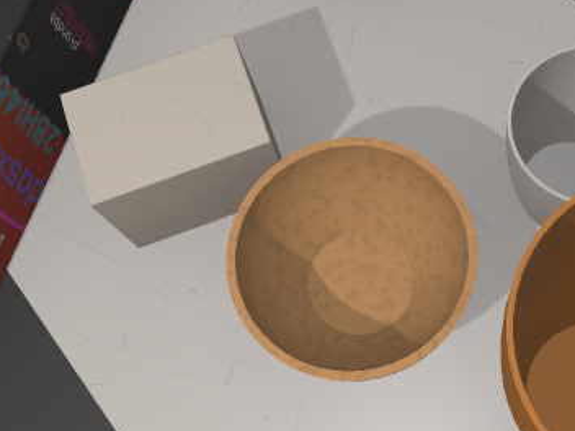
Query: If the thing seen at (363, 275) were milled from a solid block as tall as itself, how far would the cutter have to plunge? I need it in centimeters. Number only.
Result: 4.2
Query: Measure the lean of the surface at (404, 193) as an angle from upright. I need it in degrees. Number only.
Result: 27
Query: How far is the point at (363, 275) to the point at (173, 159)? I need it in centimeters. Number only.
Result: 8.9
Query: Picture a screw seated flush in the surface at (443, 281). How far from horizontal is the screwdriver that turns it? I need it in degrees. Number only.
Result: 30
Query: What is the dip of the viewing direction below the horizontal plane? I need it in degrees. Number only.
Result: 70
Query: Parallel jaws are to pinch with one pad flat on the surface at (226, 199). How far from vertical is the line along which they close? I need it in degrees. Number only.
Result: 90
